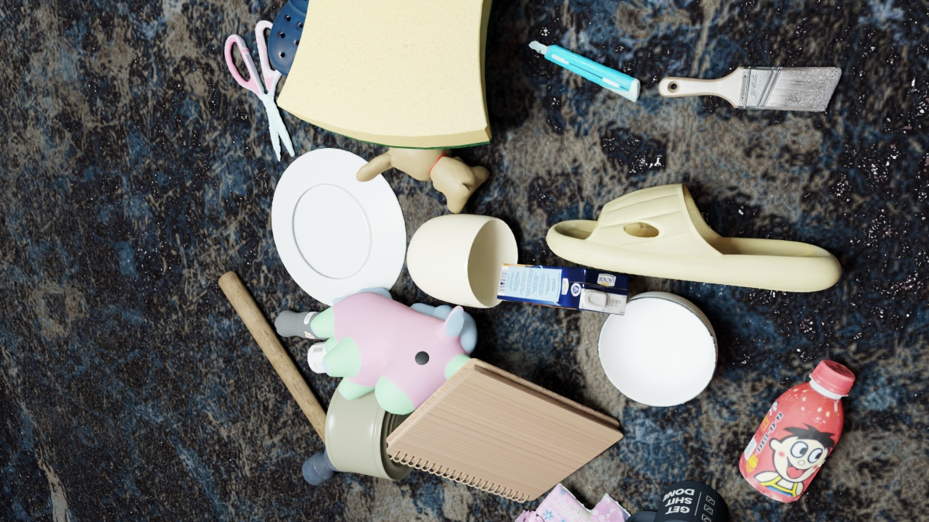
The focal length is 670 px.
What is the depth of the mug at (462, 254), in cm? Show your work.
Edge pixels: (406, 260), (518, 260)
Real size across the line of sight ≈ 12.4 cm
Size in the image = 518 − 406 = 112 px
Distance = focal length × real size / size in the image = 670 × 12.4 / 112 = 74.2 cm
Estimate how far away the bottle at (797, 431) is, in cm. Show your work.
Edge pixels: (844, 365), (760, 492)
Real size across the line of sight ≈ 14.4 cm
Size in the image = √((844 − 760)² + (492 − 365)²) = 152 px
Distance = focal length × real size / size in the image = 670 × 14.4 / 152 = 63.5 cm
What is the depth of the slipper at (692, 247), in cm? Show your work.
Edge pixels: (545, 236), (841, 268)
Real size across the line of sight ≈ 27.2 cm
Size in the image = √((841 − 545)² + (268 − 236)²) = 298 px
Distance = focal length × real size / size in the image = 670 × 27.2 / 298 = 61.2 cm
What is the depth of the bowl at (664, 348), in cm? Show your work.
Edge pixels: (597, 348), (716, 348)
Real size across the line of sight ≈ 11.9 cm
Size in the image = 716 − 597 = 119 px
Distance = focal length × real size / size in the image = 670 × 11.9 / 119 = 67.0 cm
